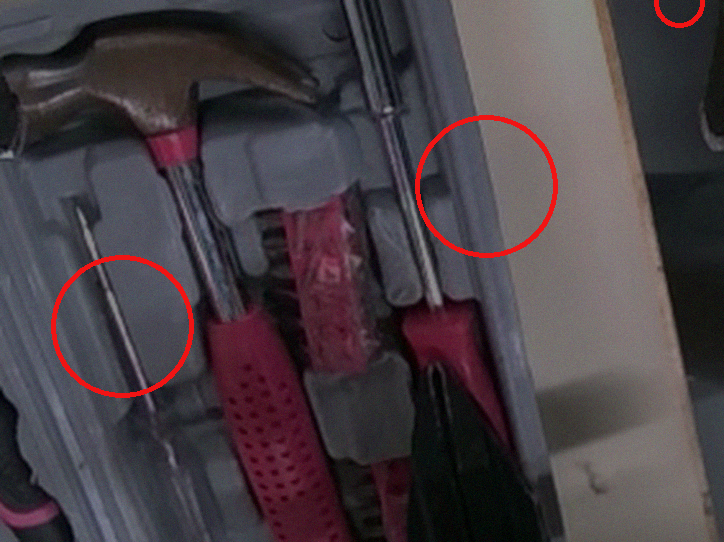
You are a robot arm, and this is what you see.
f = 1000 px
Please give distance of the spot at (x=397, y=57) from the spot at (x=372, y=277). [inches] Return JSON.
{"result_in": 2.3}
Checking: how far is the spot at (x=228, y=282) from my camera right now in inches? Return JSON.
{"result_in": 10.5}
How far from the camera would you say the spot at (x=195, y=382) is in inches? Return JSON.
{"result_in": 11.0}
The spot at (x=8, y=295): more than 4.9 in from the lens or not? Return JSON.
{"result": true}
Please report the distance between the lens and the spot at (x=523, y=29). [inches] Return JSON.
{"result_in": 10.0}
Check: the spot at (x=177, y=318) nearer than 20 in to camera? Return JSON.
{"result": true}
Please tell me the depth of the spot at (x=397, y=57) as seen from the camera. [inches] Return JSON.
{"result_in": 9.7}
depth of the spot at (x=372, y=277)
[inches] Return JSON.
{"result_in": 10.6}
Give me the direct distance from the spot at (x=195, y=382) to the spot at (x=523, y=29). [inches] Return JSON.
{"result_in": 5.1}
